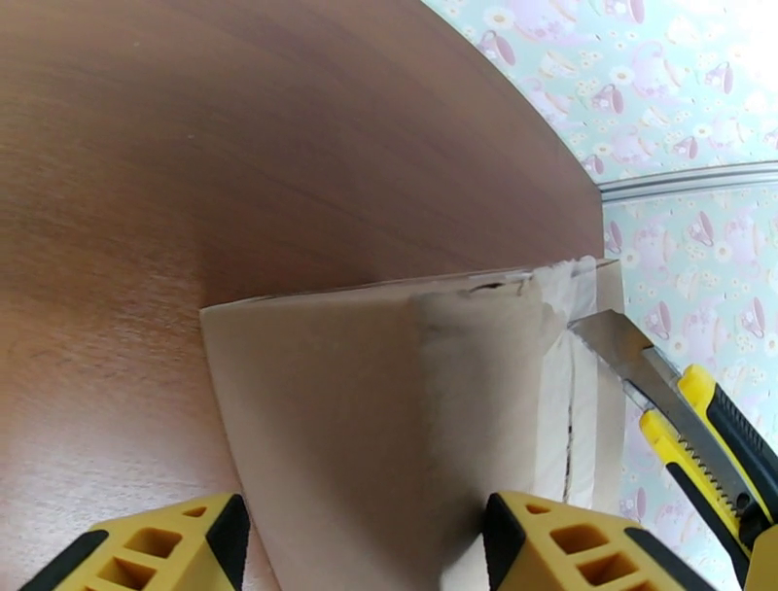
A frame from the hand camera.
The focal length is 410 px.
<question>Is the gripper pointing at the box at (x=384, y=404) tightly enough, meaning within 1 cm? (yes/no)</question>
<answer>No</answer>
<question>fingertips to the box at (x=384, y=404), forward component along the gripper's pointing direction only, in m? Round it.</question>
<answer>0.01 m</answer>
